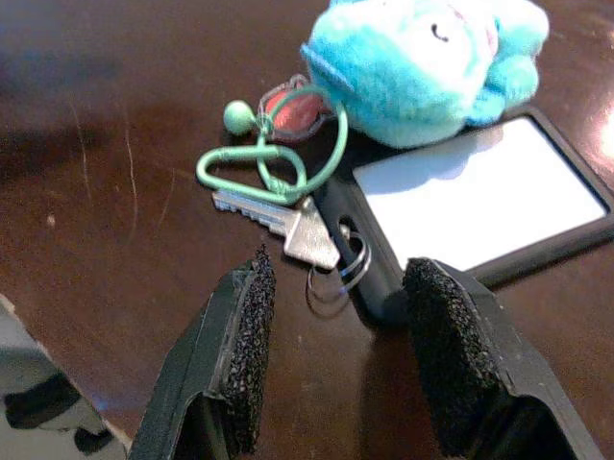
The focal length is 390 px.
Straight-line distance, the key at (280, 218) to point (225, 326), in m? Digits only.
0.060
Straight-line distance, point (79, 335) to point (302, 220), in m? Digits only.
0.076
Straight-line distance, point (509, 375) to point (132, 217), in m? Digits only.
0.123
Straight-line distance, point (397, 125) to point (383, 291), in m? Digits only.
0.052
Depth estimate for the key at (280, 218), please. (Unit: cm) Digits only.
13.2
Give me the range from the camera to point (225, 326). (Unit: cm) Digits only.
7.7
